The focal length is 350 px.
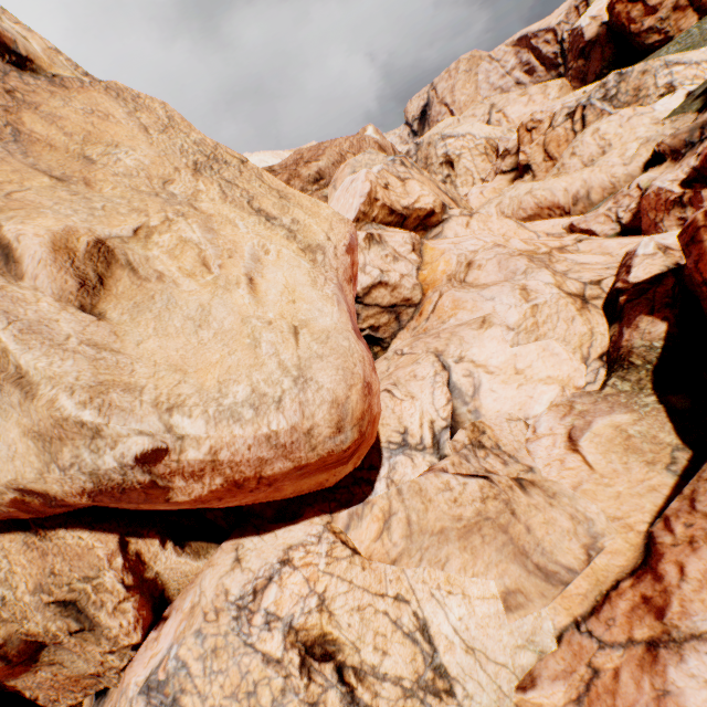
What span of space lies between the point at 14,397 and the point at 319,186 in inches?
853

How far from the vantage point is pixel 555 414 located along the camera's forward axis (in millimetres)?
9609

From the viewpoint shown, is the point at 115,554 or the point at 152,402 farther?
the point at 115,554

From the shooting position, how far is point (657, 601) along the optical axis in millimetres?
6168

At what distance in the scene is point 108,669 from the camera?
6918 millimetres

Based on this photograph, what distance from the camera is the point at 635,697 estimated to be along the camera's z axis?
218 inches

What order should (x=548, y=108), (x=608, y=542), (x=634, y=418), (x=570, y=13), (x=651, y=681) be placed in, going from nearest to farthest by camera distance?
(x=651, y=681) < (x=608, y=542) < (x=634, y=418) < (x=548, y=108) < (x=570, y=13)

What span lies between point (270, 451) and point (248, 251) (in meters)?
4.55

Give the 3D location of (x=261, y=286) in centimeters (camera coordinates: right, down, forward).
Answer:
(-173, -126, 664)

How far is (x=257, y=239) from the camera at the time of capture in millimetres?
8008

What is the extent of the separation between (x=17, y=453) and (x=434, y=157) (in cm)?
5627

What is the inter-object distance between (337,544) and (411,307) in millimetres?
9591

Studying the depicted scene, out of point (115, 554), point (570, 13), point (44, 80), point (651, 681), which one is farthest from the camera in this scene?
point (570, 13)

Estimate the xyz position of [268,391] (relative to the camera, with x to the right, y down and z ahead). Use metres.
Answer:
(-1.15, 0.52, 4.82)

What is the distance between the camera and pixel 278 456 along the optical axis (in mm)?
4809

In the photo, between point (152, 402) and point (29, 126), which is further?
point (29, 126)

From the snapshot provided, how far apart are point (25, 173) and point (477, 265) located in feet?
41.8

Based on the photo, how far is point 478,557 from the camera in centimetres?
754

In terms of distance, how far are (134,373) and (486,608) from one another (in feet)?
26.1

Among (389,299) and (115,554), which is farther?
(389,299)

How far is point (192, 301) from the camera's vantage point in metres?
5.90

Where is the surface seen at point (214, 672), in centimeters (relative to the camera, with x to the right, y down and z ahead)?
(-229, 527, 584)

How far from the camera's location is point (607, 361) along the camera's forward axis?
1014cm
